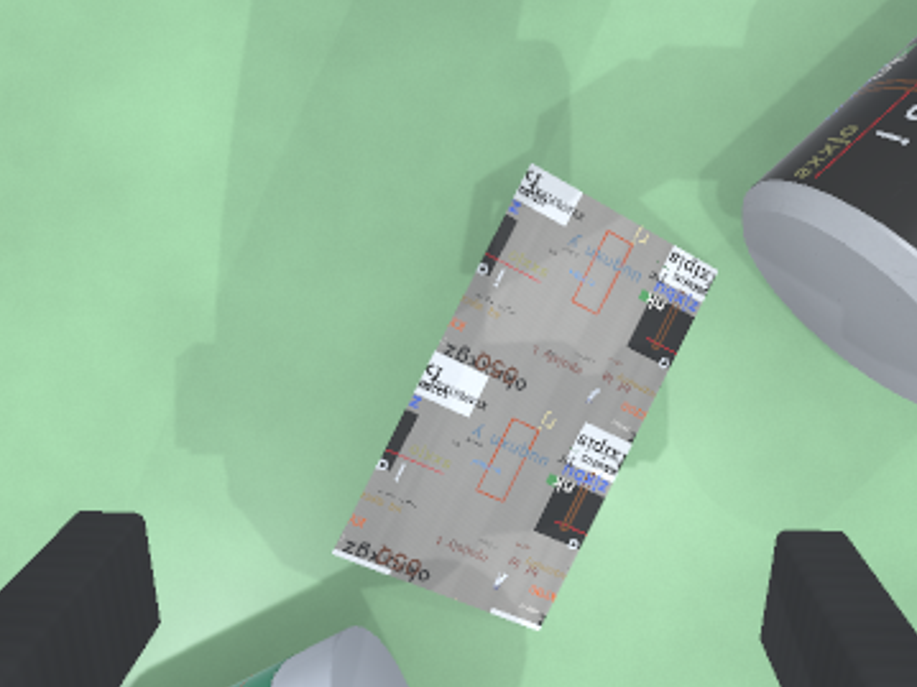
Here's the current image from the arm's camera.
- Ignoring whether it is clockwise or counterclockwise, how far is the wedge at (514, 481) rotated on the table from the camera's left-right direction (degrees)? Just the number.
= 63
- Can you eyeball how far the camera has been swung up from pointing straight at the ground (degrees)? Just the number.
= 6
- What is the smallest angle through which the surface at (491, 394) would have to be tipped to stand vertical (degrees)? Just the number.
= 74
